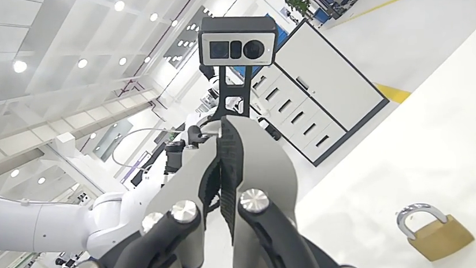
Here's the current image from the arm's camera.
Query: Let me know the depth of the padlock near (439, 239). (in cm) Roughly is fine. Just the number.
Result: 24
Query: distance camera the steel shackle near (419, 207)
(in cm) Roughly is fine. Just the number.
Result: 23
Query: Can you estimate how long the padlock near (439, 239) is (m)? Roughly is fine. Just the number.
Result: 0.06
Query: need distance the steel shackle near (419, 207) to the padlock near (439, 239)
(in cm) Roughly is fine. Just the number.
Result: 4
